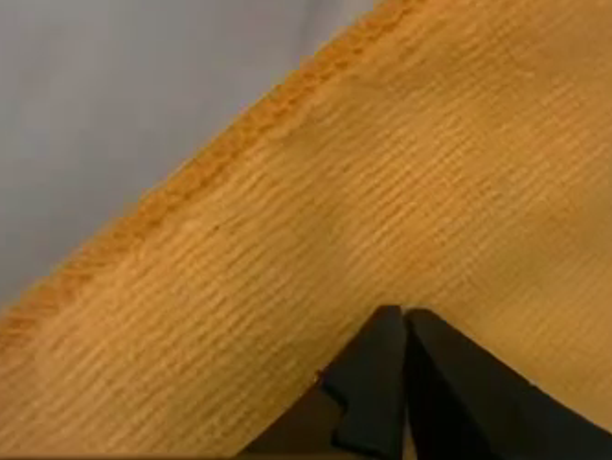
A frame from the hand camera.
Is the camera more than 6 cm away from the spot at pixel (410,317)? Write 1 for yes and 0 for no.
1
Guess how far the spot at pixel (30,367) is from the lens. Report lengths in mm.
approximately 94 mm
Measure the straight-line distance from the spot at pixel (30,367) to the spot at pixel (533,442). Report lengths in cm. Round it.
approximately 7 cm
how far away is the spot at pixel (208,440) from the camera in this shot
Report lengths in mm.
approximately 98 mm
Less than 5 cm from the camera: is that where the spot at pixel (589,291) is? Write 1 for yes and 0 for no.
0
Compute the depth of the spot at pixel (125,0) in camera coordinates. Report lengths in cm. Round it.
approximately 10 cm
